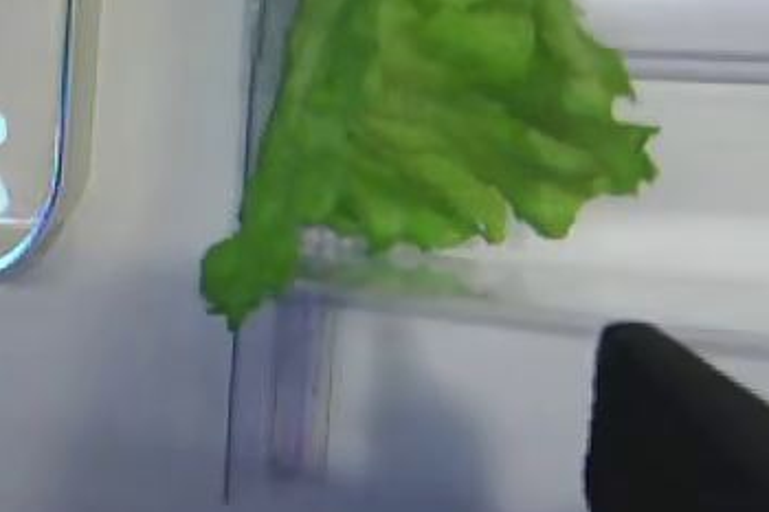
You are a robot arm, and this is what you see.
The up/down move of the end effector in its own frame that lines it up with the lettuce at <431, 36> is 2 cm up.
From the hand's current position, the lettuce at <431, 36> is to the right.
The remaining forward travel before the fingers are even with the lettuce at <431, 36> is 7 cm.
